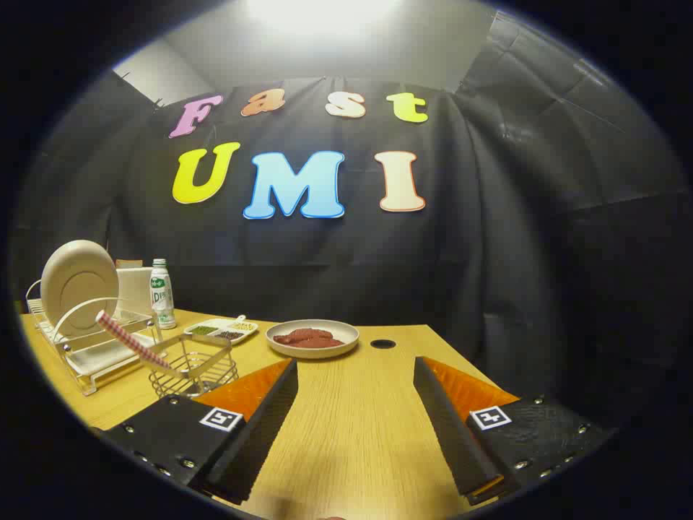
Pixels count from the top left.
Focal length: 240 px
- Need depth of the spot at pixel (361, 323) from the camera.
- 70.9 cm
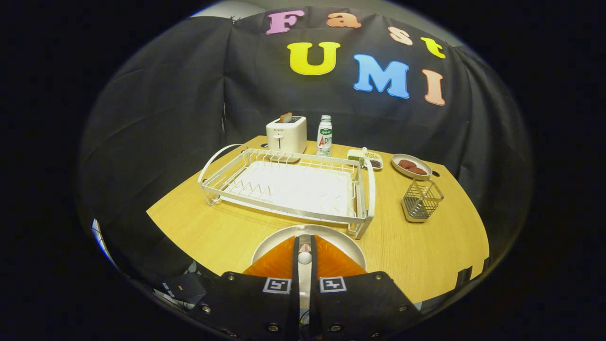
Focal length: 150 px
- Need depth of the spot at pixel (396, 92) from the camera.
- 59.7 cm
